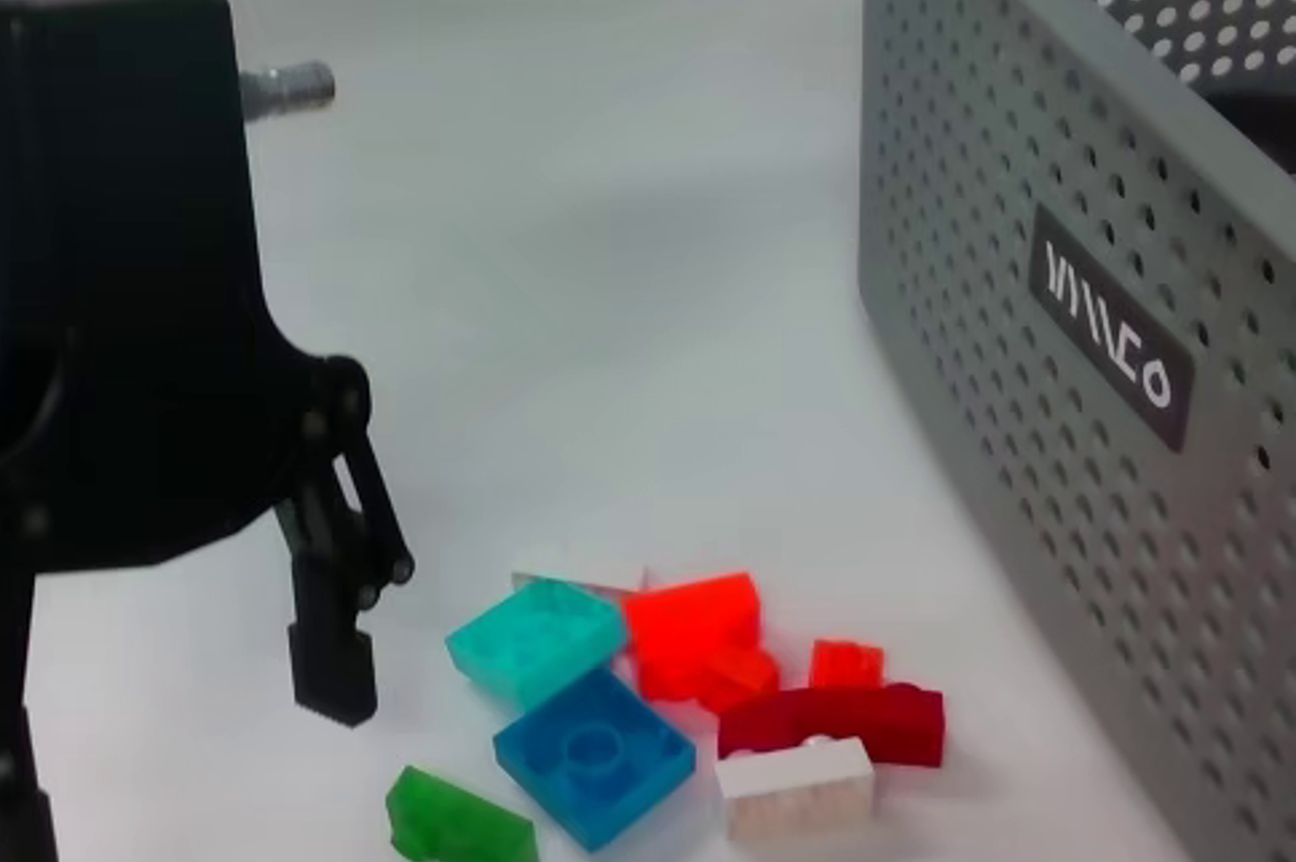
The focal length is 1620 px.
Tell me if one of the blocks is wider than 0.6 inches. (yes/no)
Yes

